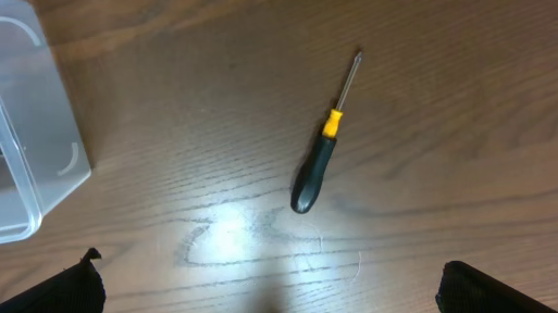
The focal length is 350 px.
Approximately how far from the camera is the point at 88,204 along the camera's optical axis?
0.346m

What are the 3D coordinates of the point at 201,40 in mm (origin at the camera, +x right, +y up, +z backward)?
(-65, 98, -297)

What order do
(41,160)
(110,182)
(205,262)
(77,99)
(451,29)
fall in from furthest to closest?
(205,262)
(110,182)
(77,99)
(451,29)
(41,160)

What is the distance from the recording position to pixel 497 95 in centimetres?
30.3

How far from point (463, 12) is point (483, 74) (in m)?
0.053

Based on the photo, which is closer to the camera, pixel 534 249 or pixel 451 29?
pixel 451 29

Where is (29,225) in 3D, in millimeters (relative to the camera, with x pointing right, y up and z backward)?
(-171, -47, -234)

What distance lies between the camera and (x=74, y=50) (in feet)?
0.993

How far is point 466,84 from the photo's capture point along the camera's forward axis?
30.1cm

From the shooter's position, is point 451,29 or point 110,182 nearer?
point 451,29

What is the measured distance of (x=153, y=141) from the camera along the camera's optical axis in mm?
325

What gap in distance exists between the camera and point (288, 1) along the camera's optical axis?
28.6 centimetres

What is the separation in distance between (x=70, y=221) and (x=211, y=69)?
21.7 centimetres

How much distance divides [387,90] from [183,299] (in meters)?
0.297

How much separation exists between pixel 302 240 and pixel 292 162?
82mm

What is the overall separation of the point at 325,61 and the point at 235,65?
0.251ft

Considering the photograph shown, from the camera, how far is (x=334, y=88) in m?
0.306

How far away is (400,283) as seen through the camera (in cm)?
36.0

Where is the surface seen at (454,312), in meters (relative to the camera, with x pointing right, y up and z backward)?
(0.043, -0.039, -0.088)

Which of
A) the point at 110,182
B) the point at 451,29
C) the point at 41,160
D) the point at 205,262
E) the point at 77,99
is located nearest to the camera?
the point at 41,160

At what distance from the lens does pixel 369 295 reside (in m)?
0.366

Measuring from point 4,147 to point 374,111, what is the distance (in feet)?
0.920

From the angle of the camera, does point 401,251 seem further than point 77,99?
Yes
